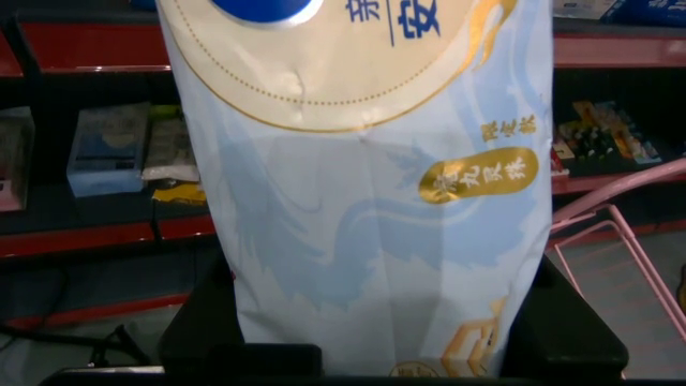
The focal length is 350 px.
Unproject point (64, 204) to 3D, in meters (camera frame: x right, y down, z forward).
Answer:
(-0.512, 0.018, 0.651)

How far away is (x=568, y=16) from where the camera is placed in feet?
1.427

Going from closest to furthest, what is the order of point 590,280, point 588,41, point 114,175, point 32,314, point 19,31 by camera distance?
1. point 19,31
2. point 588,41
3. point 114,175
4. point 32,314
5. point 590,280

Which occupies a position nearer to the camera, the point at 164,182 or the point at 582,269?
the point at 164,182

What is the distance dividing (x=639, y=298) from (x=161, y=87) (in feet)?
5.732

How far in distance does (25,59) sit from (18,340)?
1.016m

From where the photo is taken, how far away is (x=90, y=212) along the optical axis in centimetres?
65.4

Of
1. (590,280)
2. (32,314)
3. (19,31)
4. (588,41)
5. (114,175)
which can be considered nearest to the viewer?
(19,31)

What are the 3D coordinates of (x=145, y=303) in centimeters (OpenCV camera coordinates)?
(-55.3, 31.0, 99.5)

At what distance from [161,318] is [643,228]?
5.481ft

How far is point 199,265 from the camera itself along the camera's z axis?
103.6 cm

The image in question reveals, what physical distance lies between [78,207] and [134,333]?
527mm

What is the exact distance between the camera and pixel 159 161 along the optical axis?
2.212ft

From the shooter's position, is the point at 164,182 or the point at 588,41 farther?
the point at 164,182

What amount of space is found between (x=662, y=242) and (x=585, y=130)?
2.615ft

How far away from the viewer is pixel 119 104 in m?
0.737

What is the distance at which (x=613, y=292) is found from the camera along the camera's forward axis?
133.1 centimetres

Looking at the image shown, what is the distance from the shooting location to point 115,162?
0.656 m

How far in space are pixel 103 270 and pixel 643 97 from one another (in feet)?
5.353

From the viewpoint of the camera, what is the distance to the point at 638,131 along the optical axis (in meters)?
0.964

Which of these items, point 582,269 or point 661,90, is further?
point 582,269

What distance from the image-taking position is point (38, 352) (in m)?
0.956

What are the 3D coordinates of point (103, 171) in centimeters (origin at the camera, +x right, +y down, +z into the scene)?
(-43.6, -4.3, 64.5)
